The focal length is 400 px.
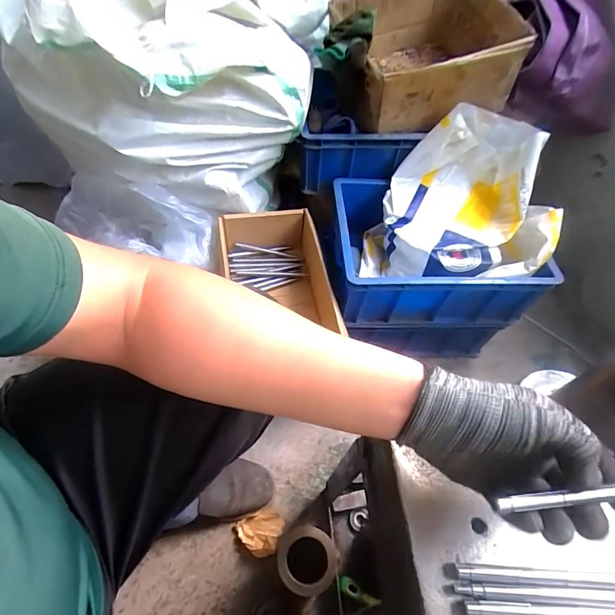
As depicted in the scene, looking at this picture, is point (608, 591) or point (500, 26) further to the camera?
point (500, 26)

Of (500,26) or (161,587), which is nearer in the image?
(161,587)

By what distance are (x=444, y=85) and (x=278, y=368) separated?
0.656m

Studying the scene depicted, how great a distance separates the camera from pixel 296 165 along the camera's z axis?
3.151 ft

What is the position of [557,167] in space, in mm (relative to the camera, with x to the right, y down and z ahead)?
(649, -364, 1075)

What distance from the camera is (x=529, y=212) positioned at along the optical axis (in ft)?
2.567

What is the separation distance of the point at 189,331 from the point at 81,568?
8.79 inches

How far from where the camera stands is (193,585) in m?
0.650

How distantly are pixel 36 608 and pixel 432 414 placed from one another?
0.309 metres

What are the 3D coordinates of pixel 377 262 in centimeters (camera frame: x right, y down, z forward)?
(15.0, -9.6, 86.5)

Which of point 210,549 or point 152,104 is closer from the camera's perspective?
point 210,549

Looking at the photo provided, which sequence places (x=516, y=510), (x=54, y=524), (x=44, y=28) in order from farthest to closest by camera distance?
(x=44, y=28) > (x=54, y=524) > (x=516, y=510)

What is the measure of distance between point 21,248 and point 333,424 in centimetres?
24.7

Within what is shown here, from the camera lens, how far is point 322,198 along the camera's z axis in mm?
897

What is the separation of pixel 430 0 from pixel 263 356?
2.985 ft

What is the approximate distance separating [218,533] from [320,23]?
1.045m

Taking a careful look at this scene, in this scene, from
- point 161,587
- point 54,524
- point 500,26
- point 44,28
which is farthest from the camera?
point 500,26

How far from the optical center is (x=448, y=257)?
2.550 feet

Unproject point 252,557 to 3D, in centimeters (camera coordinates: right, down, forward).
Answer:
(-9.7, 43.5, 67.6)

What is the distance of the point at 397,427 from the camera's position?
30.1 centimetres

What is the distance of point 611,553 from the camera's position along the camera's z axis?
1.117 ft

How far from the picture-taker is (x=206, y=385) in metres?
0.314

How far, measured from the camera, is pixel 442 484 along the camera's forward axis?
0.368 metres
